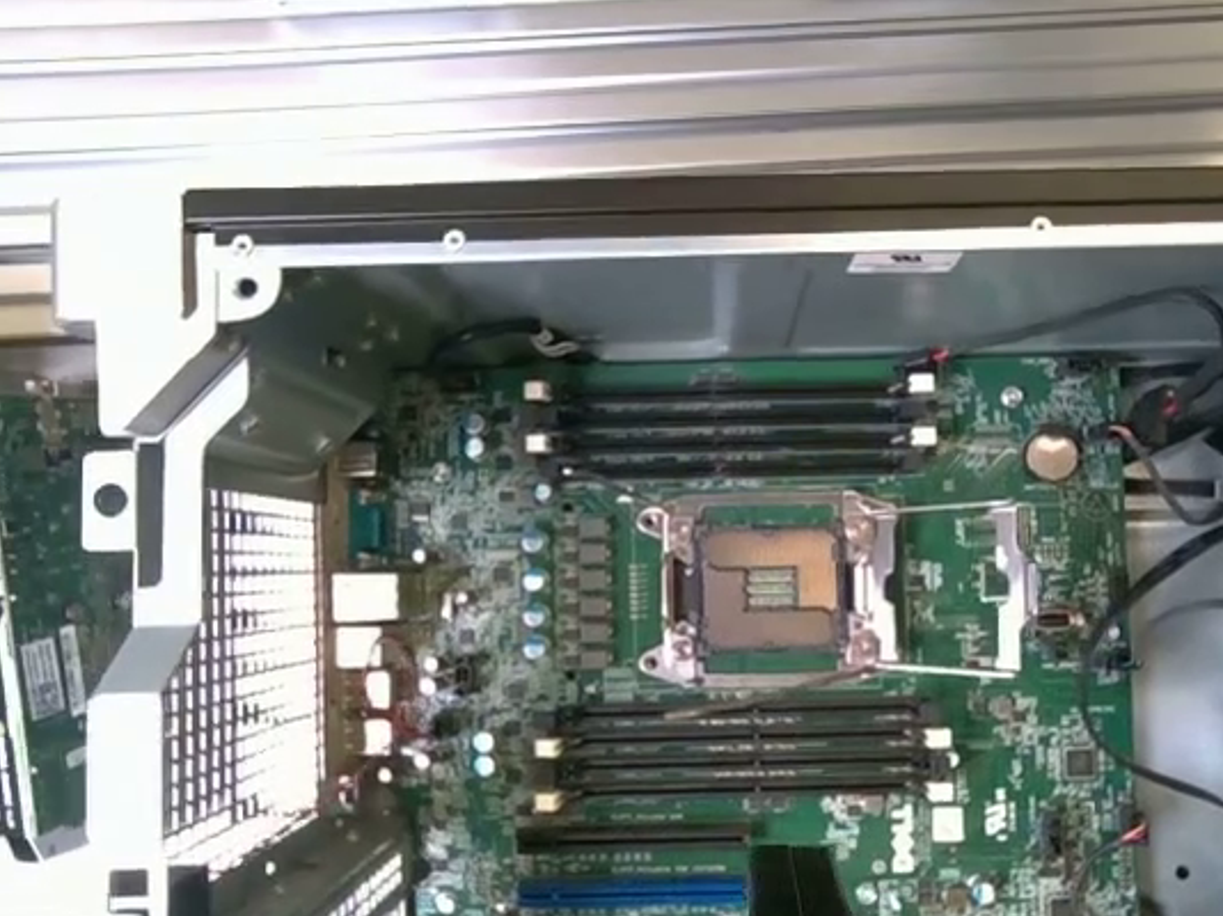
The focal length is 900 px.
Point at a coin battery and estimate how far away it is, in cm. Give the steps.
Location: (1050, 456)
Opposite edges: (1022, 453), (1082, 453)
Size in pixels = 1082 - 1022 = 60 px
Actual size ≈ 2.4 cm
Distance = focal length * actual size / size in pixels = 900 * 2.4 / 60 = 36.0 cm
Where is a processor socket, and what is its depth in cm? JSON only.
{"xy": [770, 582], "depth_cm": 35.7}
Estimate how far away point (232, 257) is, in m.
0.211
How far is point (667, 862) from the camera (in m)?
0.354
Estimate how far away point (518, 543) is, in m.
0.358
